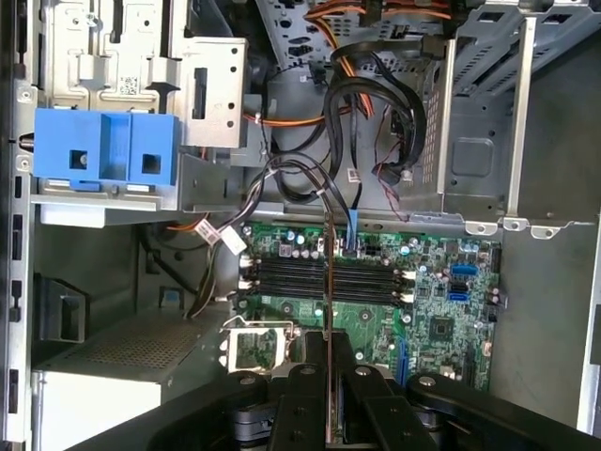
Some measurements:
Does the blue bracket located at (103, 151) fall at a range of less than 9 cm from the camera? No
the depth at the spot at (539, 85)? ~29.2 cm
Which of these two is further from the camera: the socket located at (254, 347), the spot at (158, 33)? The socket located at (254, 347)
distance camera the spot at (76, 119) ~20.4 cm
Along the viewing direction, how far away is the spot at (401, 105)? ~24.6 cm
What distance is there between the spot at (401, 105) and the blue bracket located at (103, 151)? ~18.6 cm
